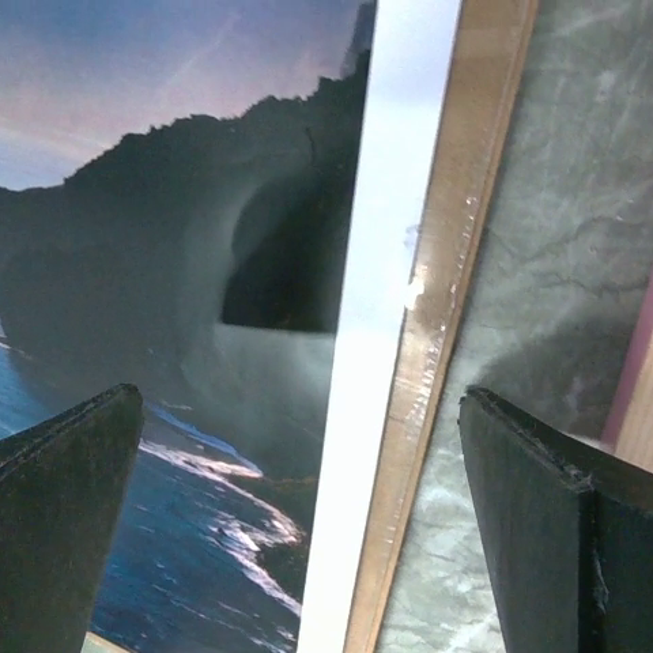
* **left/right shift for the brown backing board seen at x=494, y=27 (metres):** 0.04 right
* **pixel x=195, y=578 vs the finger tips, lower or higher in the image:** lower
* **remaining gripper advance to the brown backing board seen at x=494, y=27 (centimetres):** 3
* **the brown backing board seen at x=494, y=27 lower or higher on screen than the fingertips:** higher
